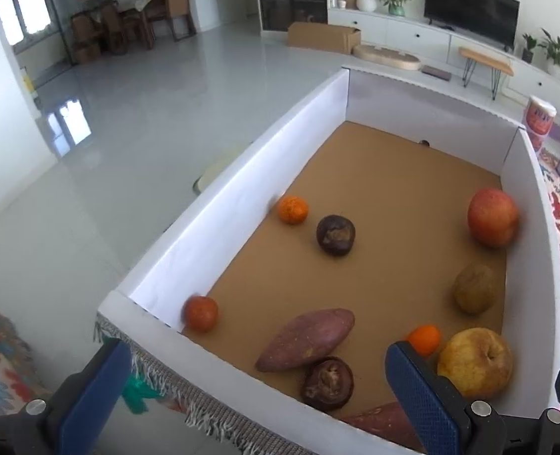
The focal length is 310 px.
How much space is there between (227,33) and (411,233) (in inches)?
155.74

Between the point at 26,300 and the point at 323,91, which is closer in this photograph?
the point at 323,91

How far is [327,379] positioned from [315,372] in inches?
0.45

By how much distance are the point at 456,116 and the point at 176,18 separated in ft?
13.87

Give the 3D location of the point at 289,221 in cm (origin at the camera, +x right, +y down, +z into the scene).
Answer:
(1.1, -0.7, 34.2)

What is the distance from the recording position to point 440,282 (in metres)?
0.29

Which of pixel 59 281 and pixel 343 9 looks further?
pixel 343 9

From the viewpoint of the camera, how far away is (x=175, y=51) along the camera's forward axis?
115.86 inches

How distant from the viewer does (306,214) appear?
1.122 ft

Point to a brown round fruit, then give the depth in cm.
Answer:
(475,288), 24.3 cm

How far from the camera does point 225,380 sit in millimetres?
141

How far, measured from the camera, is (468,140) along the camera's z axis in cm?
41.1

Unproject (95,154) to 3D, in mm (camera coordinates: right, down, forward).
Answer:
(-1071, -457, 1539)

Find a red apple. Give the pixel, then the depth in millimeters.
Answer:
(492, 218), 282 millimeters

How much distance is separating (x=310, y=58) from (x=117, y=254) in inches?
87.63

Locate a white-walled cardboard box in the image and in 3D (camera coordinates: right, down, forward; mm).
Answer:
(241,164), at (-34, -57, 268)

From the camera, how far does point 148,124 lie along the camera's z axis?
5.614ft

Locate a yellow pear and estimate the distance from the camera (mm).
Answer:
[477, 363], 182 mm

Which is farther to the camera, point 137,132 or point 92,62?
point 92,62

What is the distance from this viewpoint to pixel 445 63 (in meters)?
2.21

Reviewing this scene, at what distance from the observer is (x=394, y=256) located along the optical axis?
315 mm
